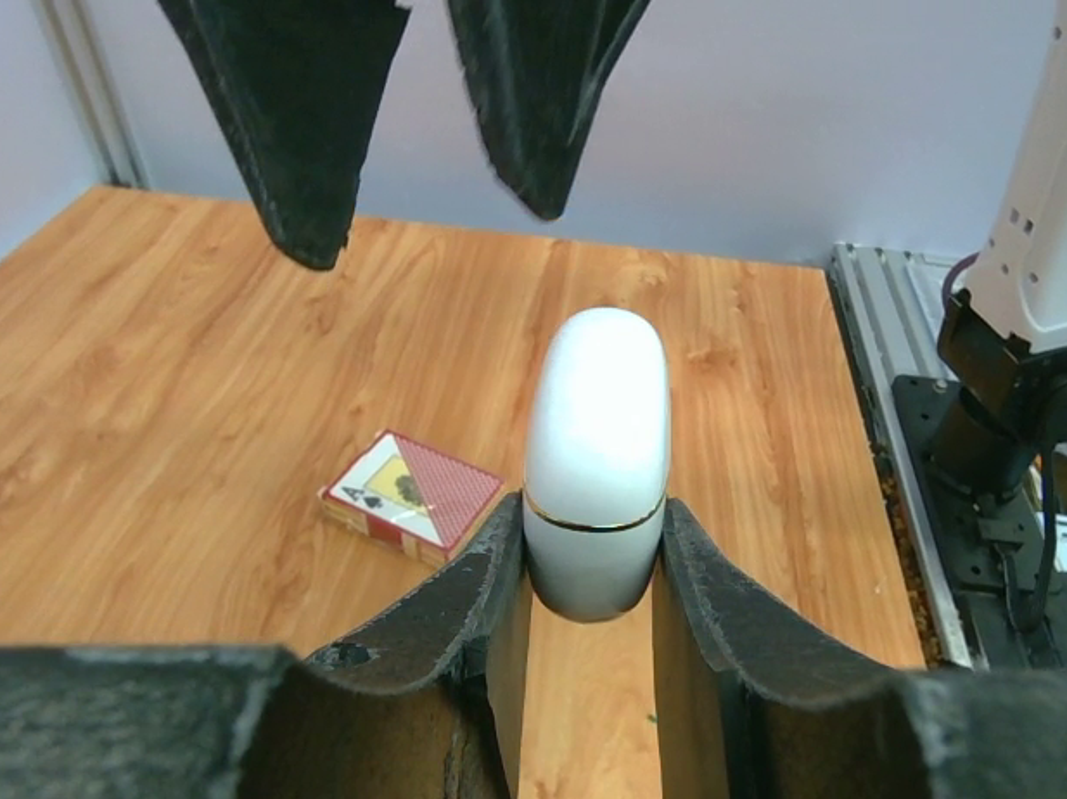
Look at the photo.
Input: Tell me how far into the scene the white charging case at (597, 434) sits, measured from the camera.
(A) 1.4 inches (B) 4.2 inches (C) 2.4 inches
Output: (B)
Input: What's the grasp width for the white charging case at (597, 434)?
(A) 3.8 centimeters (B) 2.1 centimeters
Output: (B)
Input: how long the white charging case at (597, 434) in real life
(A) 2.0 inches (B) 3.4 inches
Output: (A)
